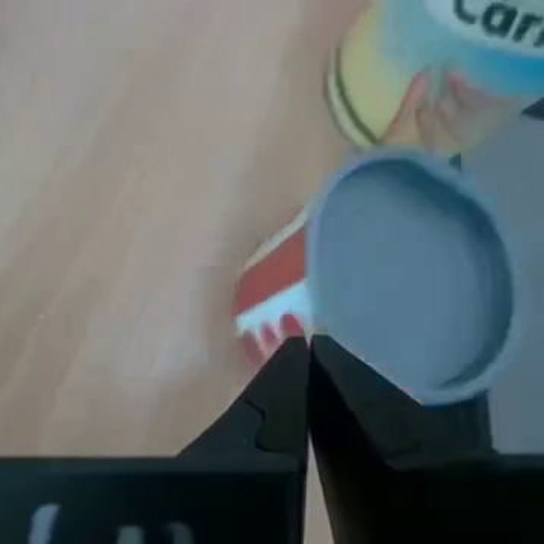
In which lateral direction, left or right, does the pink-labelled can sit relative to the gripper? Format: JSON
Answer:
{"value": "right"}
Report the pink-labelled can's offset above or below the gripper's aim line in the gripper's frame. Report lengths in centimetres. No need to be exact. Format: JSON Use signs: + is down.
Answer:
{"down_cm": -1}
Still short of the pink-labelled can after the jaws advance 1.1 cm straight ahead? Format: JSON
Answer:
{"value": true}
